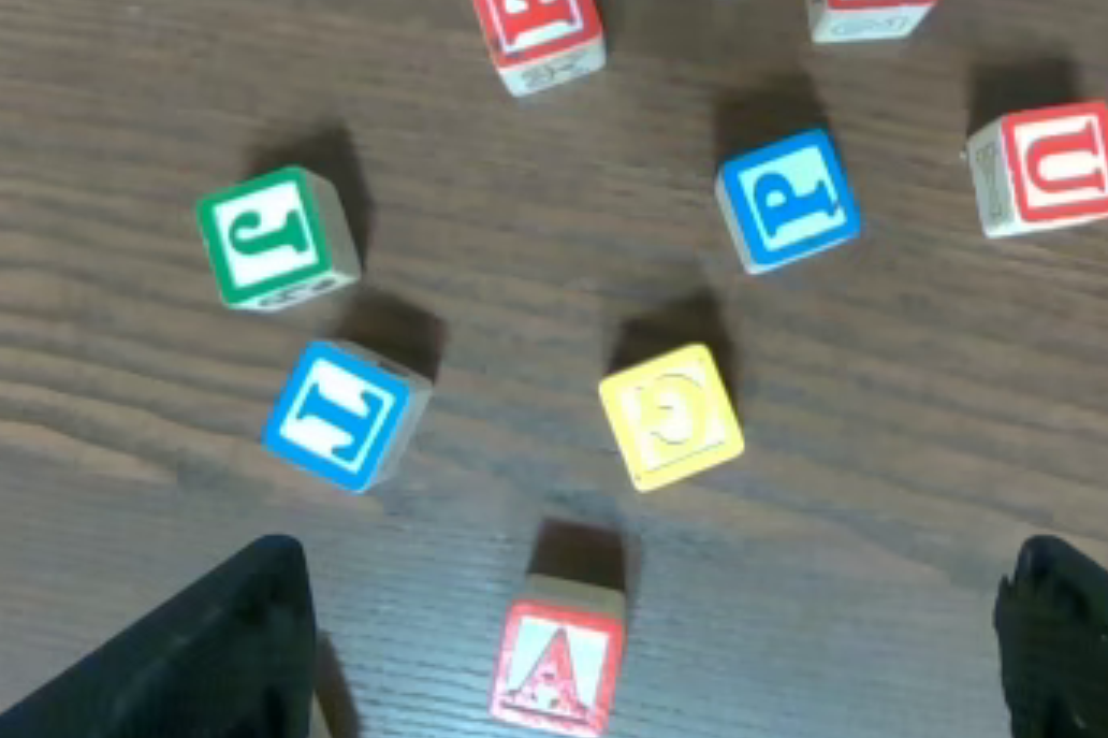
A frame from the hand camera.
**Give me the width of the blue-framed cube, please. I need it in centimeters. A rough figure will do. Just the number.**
3

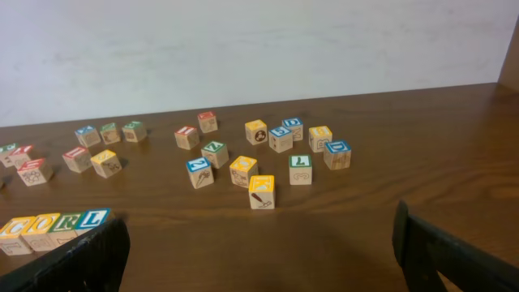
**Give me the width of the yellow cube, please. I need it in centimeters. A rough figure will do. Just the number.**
3

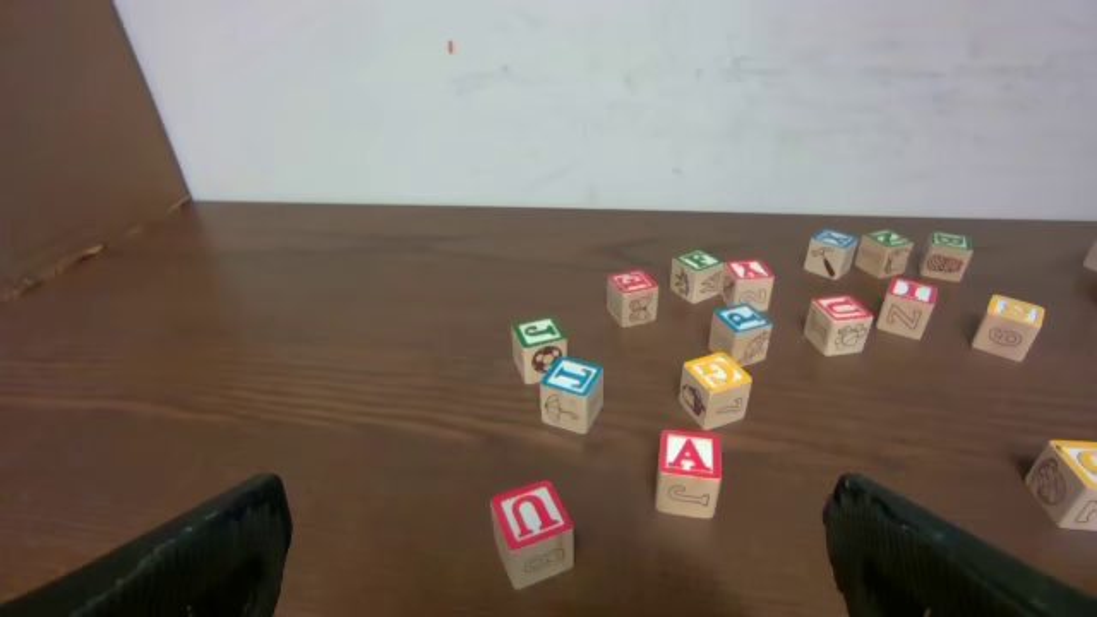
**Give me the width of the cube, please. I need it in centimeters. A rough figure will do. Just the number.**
3

